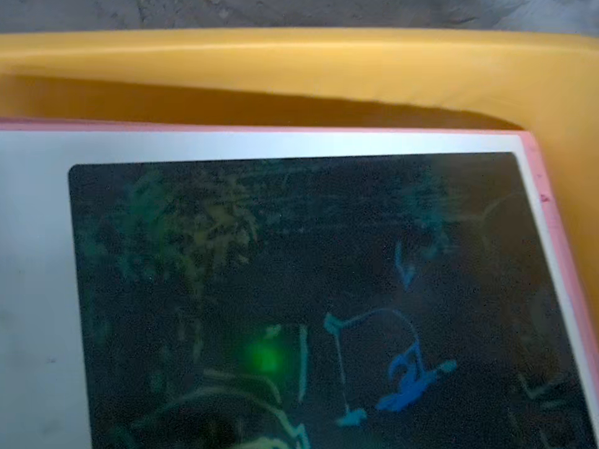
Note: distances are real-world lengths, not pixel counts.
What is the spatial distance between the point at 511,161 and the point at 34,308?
0.22 meters

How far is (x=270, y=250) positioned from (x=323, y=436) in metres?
0.05

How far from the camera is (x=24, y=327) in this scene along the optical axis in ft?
0.27

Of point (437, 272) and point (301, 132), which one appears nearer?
point (301, 132)

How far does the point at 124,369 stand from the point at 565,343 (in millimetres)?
208

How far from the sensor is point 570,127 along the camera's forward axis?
10.21 inches

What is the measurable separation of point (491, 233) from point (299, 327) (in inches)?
4.50

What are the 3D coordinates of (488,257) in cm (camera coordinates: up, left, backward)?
(-1.2, -7.5, -20.9)

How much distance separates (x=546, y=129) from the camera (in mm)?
263

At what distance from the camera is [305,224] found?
0.14 metres

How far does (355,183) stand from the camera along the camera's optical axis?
0.16m

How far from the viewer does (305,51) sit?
15.9 centimetres

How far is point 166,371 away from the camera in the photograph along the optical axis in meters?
0.10

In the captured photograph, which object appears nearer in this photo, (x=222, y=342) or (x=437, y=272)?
(x=222, y=342)

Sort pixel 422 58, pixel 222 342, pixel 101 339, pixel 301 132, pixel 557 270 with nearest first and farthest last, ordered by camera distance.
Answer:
pixel 101 339, pixel 222 342, pixel 301 132, pixel 422 58, pixel 557 270

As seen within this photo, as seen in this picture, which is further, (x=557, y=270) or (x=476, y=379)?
(x=557, y=270)

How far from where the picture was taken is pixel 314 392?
0.446ft

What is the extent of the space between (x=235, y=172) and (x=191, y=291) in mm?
38

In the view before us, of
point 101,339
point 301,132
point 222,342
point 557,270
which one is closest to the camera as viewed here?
point 101,339

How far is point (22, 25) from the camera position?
0.595ft

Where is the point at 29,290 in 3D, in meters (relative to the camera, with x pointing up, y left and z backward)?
(-0.015, 0.063, -0.085)

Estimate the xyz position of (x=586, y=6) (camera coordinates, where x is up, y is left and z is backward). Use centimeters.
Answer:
(16.3, -21.6, -39.6)

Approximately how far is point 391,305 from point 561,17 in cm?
32.2
